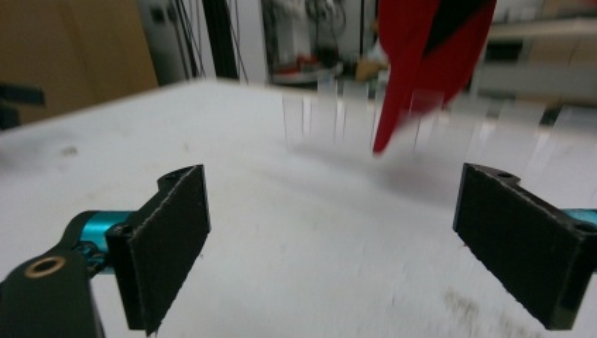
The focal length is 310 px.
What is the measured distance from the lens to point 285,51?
291.3 cm

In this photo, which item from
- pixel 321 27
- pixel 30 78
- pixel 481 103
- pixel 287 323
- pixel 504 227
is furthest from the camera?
pixel 321 27

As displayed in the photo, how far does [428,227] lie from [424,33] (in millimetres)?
137

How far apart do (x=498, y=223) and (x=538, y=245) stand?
0.014 meters

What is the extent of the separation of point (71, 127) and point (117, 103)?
12.6 centimetres

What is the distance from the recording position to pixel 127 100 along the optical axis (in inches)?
23.73

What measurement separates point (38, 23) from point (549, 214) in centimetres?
208.1

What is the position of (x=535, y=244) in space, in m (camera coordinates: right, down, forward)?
(0.055, 0.017, 0.070)

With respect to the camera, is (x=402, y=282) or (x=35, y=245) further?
(x=35, y=245)

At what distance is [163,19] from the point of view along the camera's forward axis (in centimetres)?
217.1

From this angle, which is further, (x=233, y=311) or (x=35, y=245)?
(x=35, y=245)

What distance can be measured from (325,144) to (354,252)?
0.450ft

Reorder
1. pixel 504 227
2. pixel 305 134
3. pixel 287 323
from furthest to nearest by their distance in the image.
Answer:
pixel 305 134 > pixel 287 323 > pixel 504 227

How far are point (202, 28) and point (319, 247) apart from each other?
5.656 feet

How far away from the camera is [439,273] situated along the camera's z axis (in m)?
0.188

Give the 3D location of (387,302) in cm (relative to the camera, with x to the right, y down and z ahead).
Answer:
(5.0, 7.6, 17.3)

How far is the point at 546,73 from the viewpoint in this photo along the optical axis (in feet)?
5.059

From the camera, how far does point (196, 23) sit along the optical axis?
5.516 feet

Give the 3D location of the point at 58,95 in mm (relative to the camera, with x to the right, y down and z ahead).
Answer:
(-1243, -384, 1577)

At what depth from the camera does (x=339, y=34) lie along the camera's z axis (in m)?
3.089

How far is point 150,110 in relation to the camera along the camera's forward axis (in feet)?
1.757

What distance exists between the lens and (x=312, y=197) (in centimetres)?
26.8
